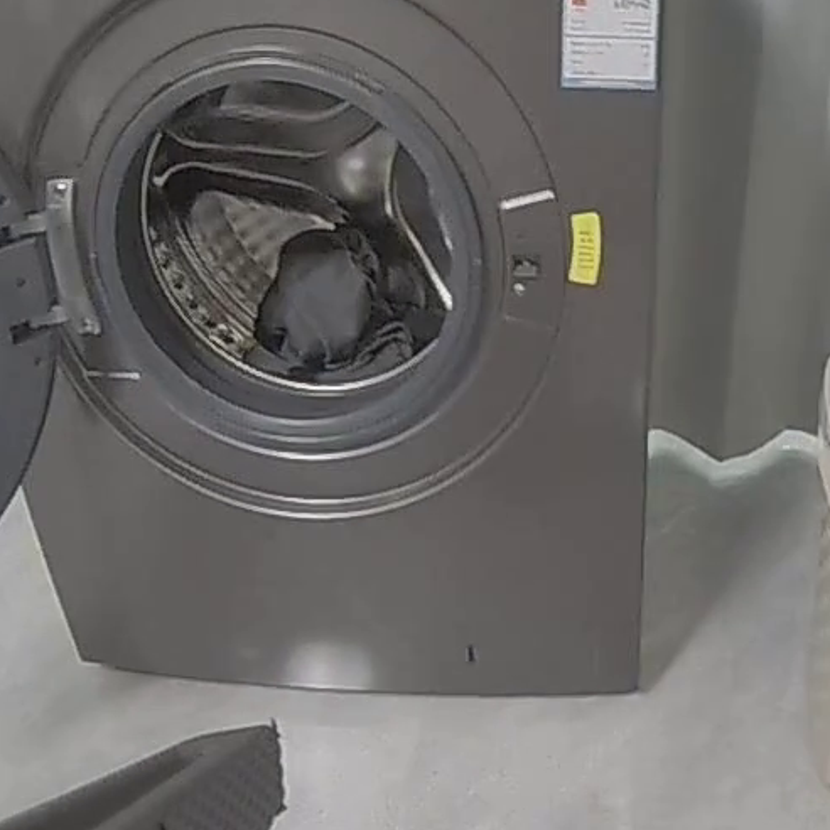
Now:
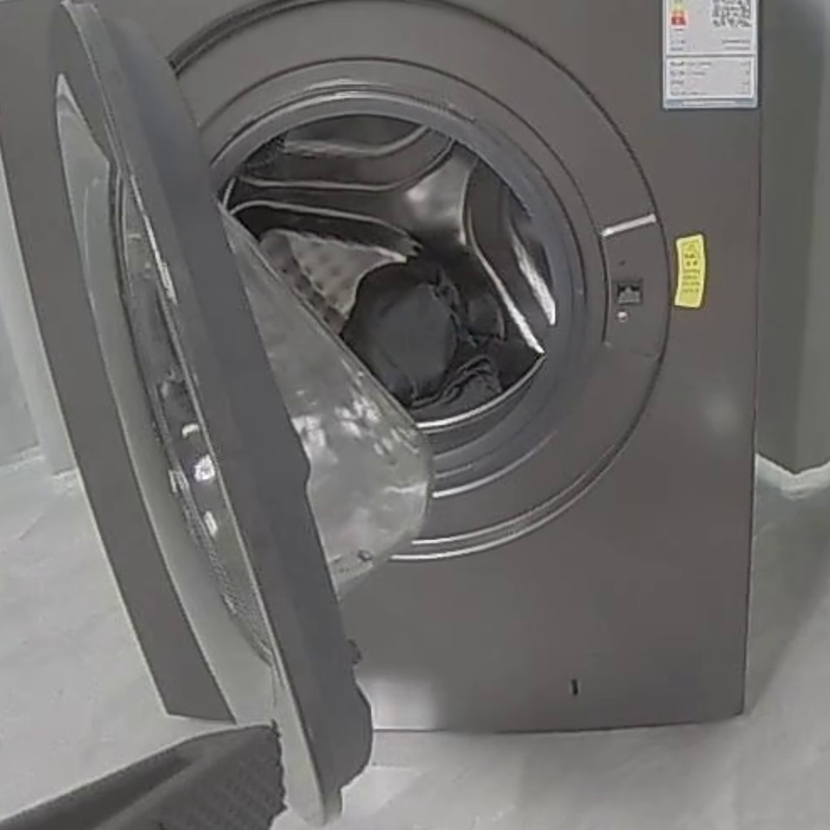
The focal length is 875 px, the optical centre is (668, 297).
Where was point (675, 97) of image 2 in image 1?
[574, 76]
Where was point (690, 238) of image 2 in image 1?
[586, 216]
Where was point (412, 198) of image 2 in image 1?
[342, 166]
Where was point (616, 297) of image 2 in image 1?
[513, 271]
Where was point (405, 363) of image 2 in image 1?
[319, 327]
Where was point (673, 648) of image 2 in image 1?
[567, 621]
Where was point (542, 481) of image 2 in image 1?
[439, 448]
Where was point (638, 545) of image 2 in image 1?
[532, 516]
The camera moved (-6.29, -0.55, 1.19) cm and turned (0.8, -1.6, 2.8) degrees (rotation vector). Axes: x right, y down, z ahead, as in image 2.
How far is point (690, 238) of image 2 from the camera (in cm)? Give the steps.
Same point in image 1: (586, 216)
Lens distortion: small
Without the rotation = (586, 216) rotated by (-0.8, 1.6, -2.8) degrees = (607, 232)
Shift in x = 607 − 690 = -83 px
Pixels from centre = 607 − 668 = -61 px
Depth = (focal length × move right − pixels from centre × move ahead) / shift = (875 × (-6.29) − (-61) × 1.19) / (-83) = (-5503.75 − (-72.59)) / (-83) = -5431.16 / (-83) = 65.4 cm
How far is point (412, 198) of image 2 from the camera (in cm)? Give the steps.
Same point in image 1: (342, 166)
Lens distortion: too large to triangulate
Depth ≈ 90.6 cm
